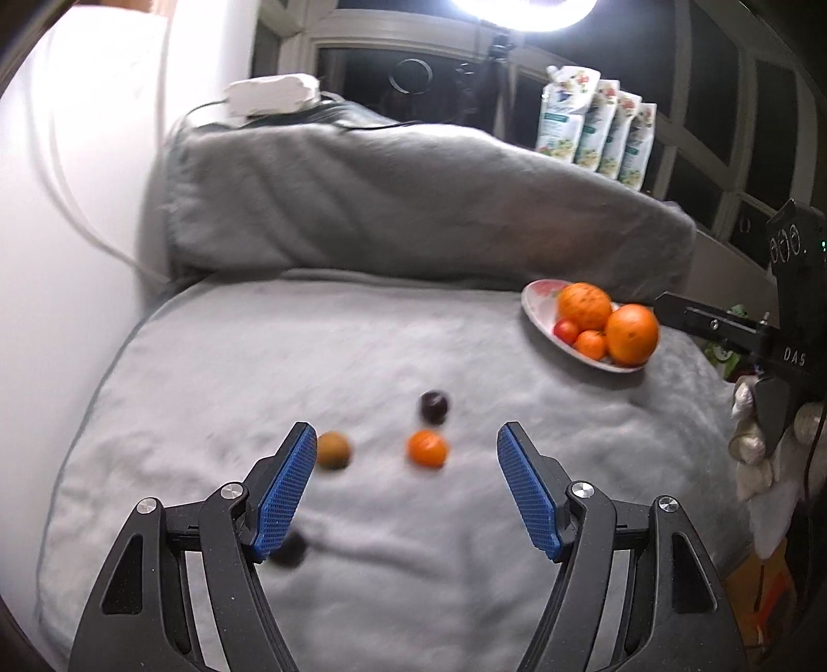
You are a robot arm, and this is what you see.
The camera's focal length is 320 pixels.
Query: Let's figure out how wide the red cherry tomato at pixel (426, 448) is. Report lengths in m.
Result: 0.028 m.
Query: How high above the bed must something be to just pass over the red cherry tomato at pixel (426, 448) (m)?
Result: 0.015 m.
